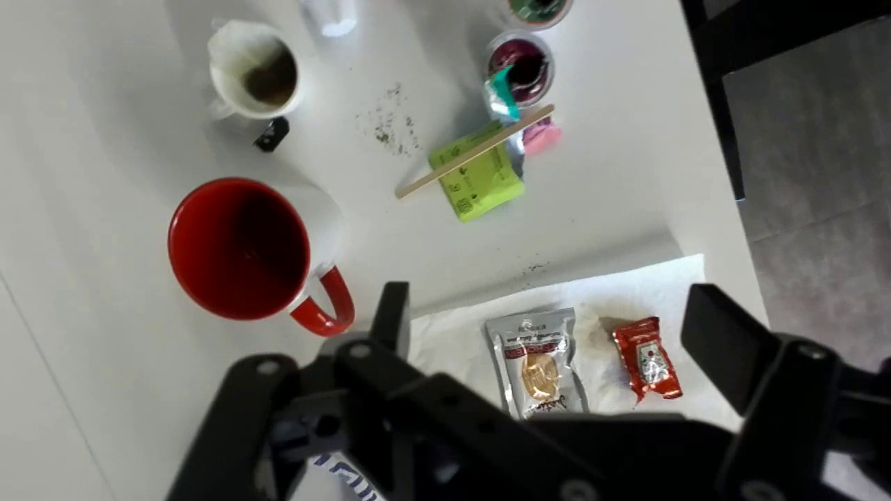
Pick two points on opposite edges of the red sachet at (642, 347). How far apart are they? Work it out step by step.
True size ≈ 5.8 cm
Endpoints: (634, 322), (656, 391)
Size in pixels = √((656 − 634)² + (391 − 322)²) = 72 px
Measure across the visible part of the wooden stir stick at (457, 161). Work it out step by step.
True size ≈ 13.6 cm
Endpoints: (397, 196), (554, 106)
Size in pixels = √((554 − 397)² + (196 − 106)²) = 181 px
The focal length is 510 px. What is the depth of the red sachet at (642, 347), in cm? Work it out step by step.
Depth = focal length × true size ÷ size in pixels = 510 × 5.8 ÷ 72 = 41.1 cm
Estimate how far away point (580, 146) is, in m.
0.39
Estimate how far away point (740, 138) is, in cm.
117.2
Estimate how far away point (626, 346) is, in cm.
40.5
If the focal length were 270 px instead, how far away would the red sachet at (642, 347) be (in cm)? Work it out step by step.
Depth = focal length × true size ÷ size in pixels = 270 × 5.8 ÷ 72 = 21.8 cm
